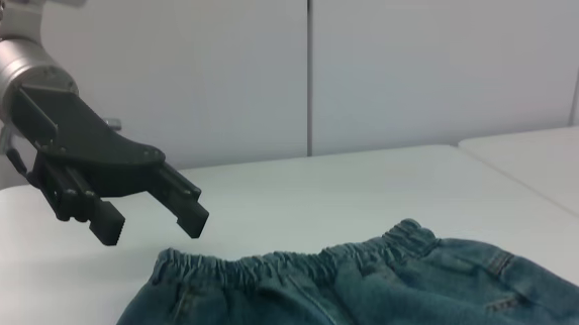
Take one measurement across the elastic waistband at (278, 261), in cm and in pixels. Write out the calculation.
Physical size: about 24.2 cm
Opposite edges: (151, 278), (437, 241)
Size in the image = sqrt((437 - 151)^2 + (278 - 241)^2) = 288 px
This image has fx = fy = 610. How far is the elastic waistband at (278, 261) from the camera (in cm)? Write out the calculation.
Depth = focal length * physical size / size in the image = 610 * 24.2 / 288 = 51.3 cm
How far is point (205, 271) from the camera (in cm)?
48.8
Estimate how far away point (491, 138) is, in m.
0.87
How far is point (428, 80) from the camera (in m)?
0.83
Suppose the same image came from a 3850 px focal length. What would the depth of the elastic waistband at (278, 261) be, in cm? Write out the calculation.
Depth = focal length * physical size / size in the image = 3850 * 24.2 / 288 = 323.5 cm
